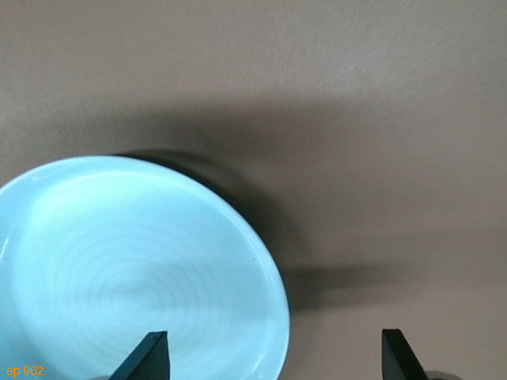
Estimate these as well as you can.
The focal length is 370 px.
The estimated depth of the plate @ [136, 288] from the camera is 8.7 in.
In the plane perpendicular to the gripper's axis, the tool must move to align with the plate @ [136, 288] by 3.4 in to the left and 0.1 in up.
